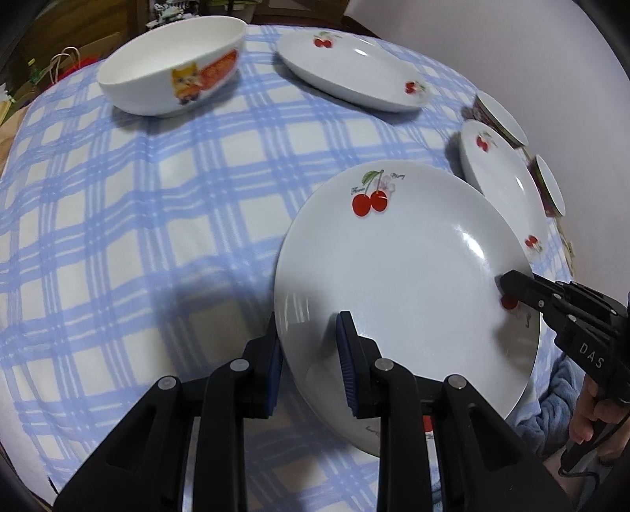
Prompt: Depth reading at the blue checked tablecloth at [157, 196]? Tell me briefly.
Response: The range from the camera to the blue checked tablecloth at [157, 196] is 12.9 cm.

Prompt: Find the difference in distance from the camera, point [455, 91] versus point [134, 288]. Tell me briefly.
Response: Taking point [134, 288] as the reference, point [455, 91] is farther away by 19.4 cm.

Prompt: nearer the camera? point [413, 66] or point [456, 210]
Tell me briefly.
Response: Out of point [413, 66] and point [456, 210], closest to the camera is point [456, 210].

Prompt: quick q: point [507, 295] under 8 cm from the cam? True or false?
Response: False

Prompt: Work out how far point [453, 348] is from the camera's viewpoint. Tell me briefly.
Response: Point [453, 348] has a depth from the camera of 13.4 cm.

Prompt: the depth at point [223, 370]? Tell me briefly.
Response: Point [223, 370] appears at a camera distance of 7.2 cm.

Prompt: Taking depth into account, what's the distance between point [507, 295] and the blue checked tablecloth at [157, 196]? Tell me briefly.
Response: The real-world distance between point [507, 295] and the blue checked tablecloth at [157, 196] is approximately 26.0 cm.

